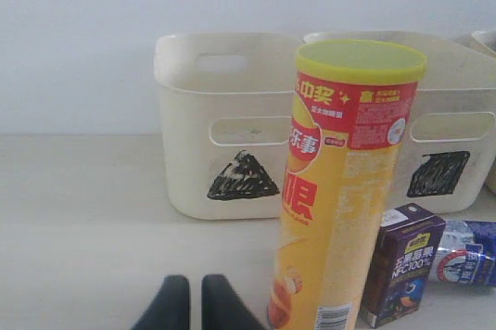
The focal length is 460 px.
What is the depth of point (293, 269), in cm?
30.6
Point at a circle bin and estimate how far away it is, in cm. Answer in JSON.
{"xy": [224, 83], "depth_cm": 63.8}
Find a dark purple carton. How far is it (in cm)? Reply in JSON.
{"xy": [410, 232], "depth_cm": 30.7}
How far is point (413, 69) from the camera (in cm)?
22.4
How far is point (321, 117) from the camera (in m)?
0.243
